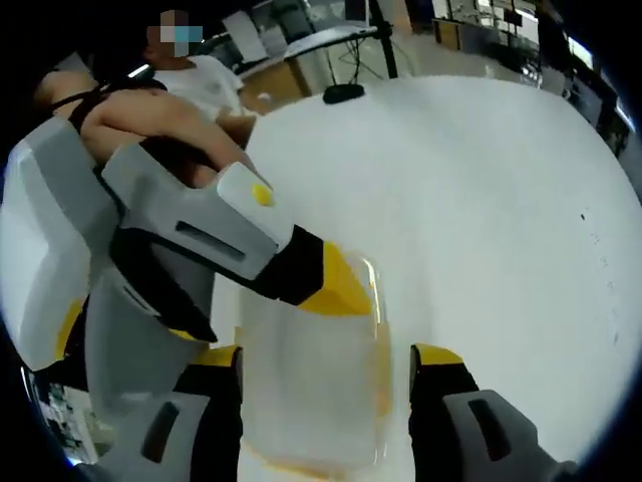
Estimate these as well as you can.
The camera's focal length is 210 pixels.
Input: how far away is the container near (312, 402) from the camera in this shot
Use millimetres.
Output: about 174 mm
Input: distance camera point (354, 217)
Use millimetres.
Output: about 256 mm
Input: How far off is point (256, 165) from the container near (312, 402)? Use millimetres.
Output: about 397 mm
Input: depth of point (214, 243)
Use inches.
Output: about 2.6 in
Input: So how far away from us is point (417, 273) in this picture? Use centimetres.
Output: about 20.2 cm
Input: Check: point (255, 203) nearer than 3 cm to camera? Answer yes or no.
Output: no
